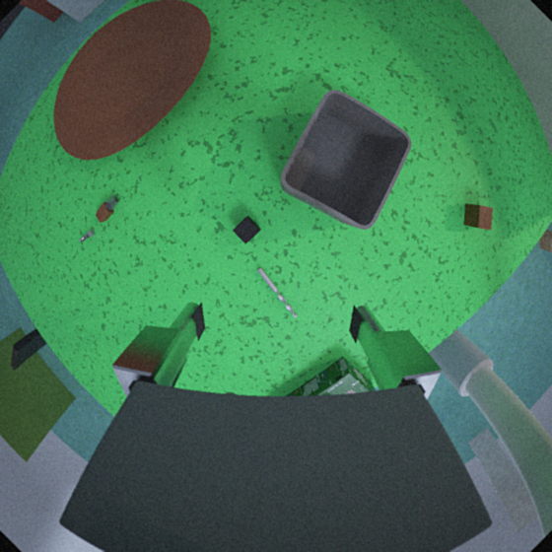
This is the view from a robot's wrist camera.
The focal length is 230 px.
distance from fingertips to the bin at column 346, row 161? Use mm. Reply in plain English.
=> Something like 175 mm.
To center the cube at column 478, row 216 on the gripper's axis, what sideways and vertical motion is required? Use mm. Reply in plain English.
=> Translate 244 mm to the right and 77 mm up.
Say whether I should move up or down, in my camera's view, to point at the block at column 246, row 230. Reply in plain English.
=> The gripper should go up.
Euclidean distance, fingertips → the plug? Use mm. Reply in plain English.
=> Estimated at 239 mm.
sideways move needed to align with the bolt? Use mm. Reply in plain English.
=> Estimate: 248 mm to the left.
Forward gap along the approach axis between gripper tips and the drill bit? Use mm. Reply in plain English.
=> About 102 mm along the axis.
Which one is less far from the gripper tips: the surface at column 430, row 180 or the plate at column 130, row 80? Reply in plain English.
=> Go with the surface at column 430, row 180.
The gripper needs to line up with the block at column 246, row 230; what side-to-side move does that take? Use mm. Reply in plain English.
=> 30 mm to the left.
